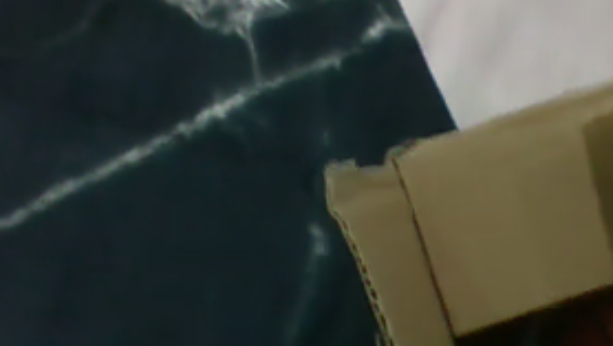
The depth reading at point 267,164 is 441 mm.
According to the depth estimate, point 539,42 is 428 mm from the camera.
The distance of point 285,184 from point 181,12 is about 88 mm.
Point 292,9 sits 442 mm from the camera.
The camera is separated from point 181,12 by 448 mm.
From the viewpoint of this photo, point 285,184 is 439 mm away.
